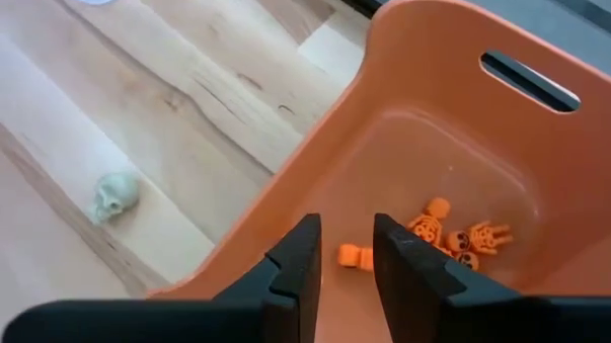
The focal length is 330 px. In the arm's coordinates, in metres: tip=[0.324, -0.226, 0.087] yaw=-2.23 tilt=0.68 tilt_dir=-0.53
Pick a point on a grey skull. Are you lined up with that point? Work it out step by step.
Grey skull: at (112, 194)
Where the gripper would land if lowered straight down: (355, 252)
Offset right in the image ≈ -0.143 m
Offset up in the image ≈ 0.034 m
Image right, in the arm's axes = (cos(yaw), sin(yaw)) = (cos(-2.23), sin(-2.23)) = (-0.612, -0.790)
Image up, in the arm's axes = (-sin(yaw), cos(yaw)) = (0.790, -0.612)
Move = offset right * image right + offset up * image up = -0.143 * (-0.612, -0.790) + 0.034 * (0.790, -0.612) = (0.114, 0.092) m
Goal = tip + move = (0.324, -0.226) + (0.114, 0.092) = (0.438, -0.134) m
Distance to move = sqrt(0.114^2 + 0.092^2) = 0.146 m
Lined up (within 0.02 m)? 0.146 >= 0.02, so no
